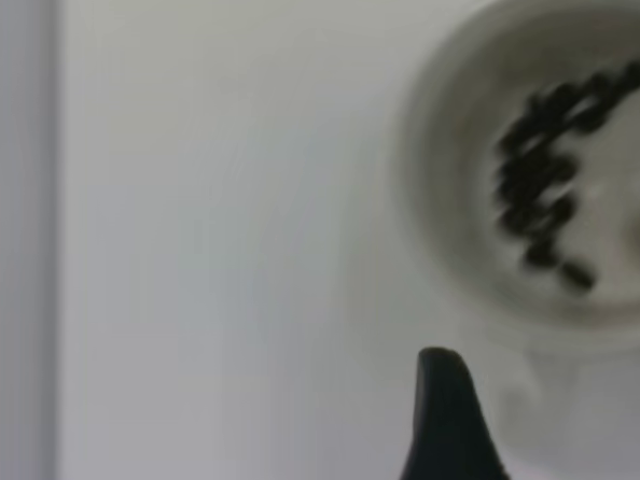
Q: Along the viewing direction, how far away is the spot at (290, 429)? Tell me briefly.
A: Close to 11.7 inches.
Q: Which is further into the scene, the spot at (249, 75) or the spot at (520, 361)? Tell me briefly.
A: The spot at (249, 75) is further away.
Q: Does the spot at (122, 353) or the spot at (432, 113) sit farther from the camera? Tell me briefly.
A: My answer is the spot at (122, 353).
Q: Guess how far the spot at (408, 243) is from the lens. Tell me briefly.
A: Maybe 10.3 inches.
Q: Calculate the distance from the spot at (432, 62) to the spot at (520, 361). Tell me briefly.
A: Approximately 4.7 inches.
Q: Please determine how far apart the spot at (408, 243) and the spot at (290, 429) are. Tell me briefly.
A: Estimated: 4.1 inches.
